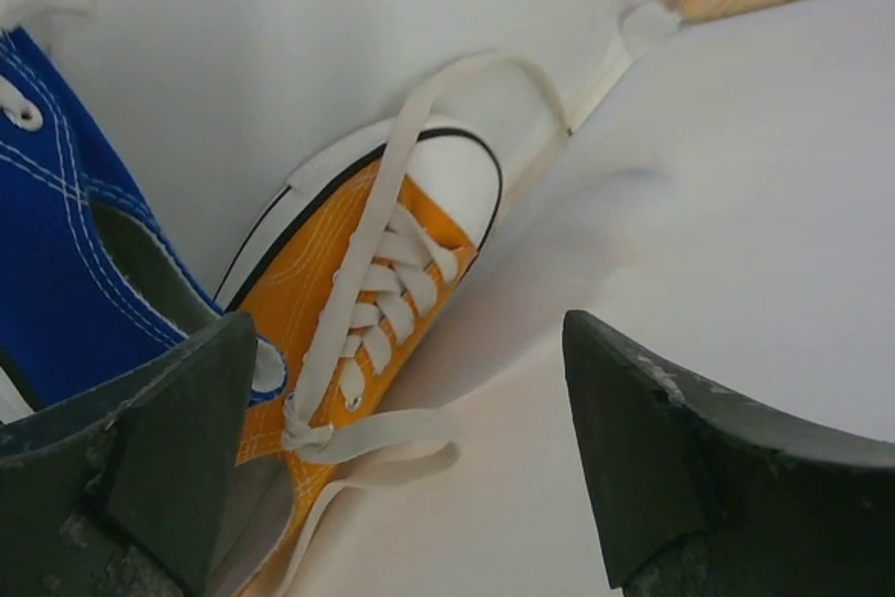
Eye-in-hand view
(1) Turned a quarter turn clockwise, would the orange shoe located at [347, 269] sit above the blue shoe located at [55, 286] in the picture?
Solution: no
(2) Would the blue shoe located at [55, 286] sit on the right once the photo is rotated through 180 degrees?
Solution: yes
(3) If the blue shoe located at [55, 286] gets picked up only if it is not farther from the camera than the orange shoe located at [347, 269], does the blue shoe located at [55, 286] get picked up?
Solution: yes
